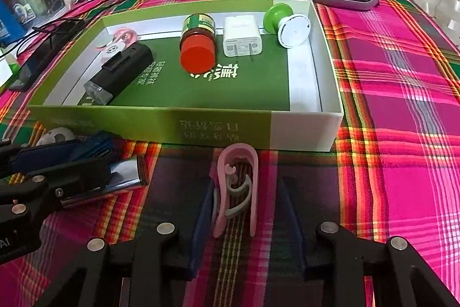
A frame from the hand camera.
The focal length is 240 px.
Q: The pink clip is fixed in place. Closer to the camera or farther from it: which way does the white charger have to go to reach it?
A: closer
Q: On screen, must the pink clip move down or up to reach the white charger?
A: up
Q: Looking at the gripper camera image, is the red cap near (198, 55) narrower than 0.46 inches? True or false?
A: false
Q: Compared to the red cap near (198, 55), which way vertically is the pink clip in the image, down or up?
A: down
